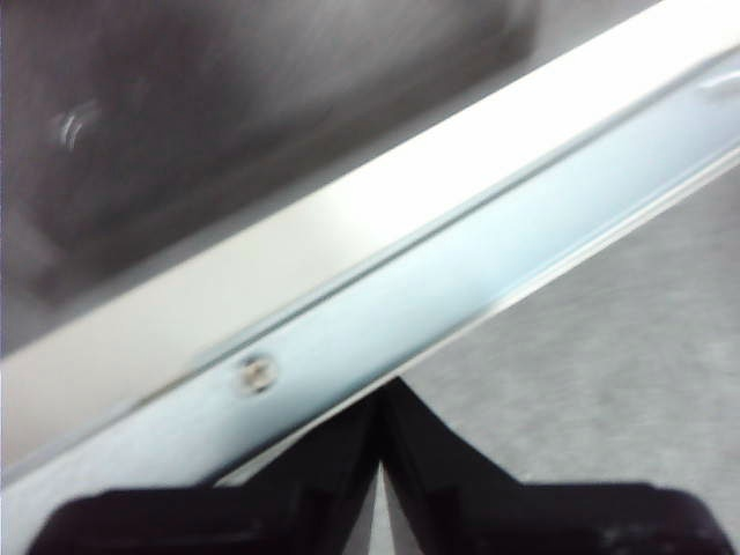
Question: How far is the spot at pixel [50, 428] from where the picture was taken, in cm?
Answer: It's roughly 10.5 centimetres from the lens.

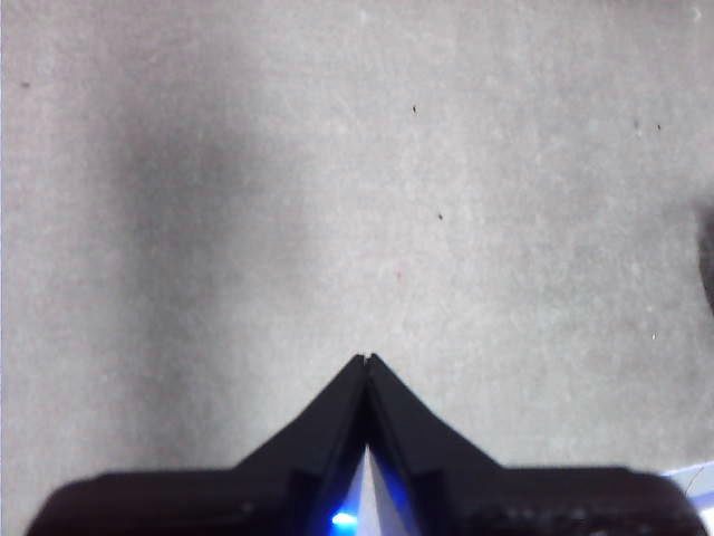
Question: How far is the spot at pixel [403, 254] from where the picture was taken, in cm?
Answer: It's roughly 31.3 centimetres from the lens.

